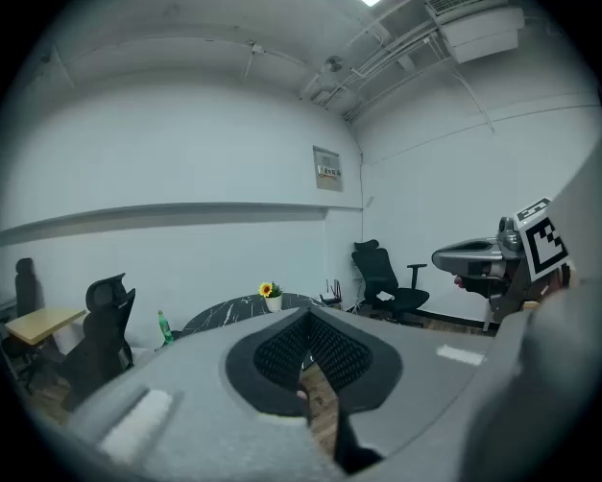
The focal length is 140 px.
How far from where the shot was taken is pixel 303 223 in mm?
1617

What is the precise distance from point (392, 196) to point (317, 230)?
1.10 meters

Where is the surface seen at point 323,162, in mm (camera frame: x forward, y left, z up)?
(1649, -270, 971)

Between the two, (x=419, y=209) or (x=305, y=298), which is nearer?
(x=305, y=298)

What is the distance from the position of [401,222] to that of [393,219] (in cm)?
12.2

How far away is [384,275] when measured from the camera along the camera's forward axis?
158.7 cm

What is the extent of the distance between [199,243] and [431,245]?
7.650ft

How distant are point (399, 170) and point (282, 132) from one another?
1504 mm

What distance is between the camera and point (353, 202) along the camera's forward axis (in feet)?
6.14

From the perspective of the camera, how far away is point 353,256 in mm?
1726

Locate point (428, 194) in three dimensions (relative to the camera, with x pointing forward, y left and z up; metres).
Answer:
(1.276, -1.451, 0.526)

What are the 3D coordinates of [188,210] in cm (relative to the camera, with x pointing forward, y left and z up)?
(104.9, 95.7, 25.2)

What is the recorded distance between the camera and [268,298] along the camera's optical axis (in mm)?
773

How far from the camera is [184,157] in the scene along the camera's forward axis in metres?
0.89

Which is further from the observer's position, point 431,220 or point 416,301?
point 431,220

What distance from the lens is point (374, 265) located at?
165.8 centimetres

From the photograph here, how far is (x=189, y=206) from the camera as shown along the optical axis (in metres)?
1.04

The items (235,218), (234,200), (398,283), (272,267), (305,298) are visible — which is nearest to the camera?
(305,298)

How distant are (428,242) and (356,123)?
2153 millimetres

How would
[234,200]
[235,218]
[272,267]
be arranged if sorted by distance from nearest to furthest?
1. [234,200]
2. [235,218]
3. [272,267]

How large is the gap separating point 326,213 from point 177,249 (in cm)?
157.6

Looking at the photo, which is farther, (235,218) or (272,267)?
(272,267)

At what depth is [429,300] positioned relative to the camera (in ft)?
4.22
